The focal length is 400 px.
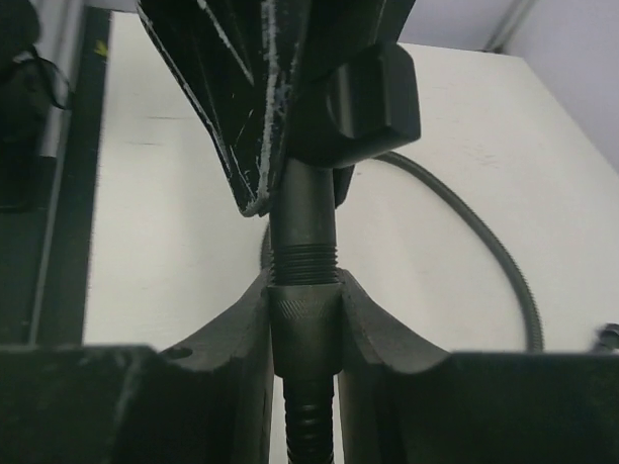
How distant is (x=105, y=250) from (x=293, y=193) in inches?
10.79

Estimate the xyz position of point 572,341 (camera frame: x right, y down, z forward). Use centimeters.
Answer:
(26.4, 10.9, 38.9)

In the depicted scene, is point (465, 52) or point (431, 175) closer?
point (431, 175)

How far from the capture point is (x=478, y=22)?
75.8 centimetres

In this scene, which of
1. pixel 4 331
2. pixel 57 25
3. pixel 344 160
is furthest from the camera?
pixel 57 25

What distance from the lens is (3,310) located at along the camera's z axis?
28.6 cm

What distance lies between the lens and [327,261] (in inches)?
4.72

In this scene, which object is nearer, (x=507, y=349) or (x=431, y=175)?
(x=507, y=349)

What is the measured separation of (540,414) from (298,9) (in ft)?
0.333

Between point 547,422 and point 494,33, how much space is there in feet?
3.042

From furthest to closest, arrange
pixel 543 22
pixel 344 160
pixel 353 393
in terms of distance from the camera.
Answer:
1. pixel 543 22
2. pixel 344 160
3. pixel 353 393

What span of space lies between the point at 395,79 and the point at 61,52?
1.592ft

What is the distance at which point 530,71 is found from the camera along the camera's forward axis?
0.719m

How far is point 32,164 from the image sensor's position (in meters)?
0.357

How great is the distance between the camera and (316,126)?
10.8 centimetres

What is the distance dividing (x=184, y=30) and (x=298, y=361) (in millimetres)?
111

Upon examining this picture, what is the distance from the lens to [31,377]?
3.3cm

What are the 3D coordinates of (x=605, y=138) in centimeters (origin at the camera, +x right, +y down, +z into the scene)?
(45.9, -14.4, 60.5)

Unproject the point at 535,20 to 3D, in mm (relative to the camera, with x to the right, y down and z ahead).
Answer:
(411, -385, 711)

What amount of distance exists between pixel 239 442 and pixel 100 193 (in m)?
0.354

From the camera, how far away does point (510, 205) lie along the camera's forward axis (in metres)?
0.487

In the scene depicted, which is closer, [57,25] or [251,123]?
[251,123]

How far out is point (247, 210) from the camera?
123mm
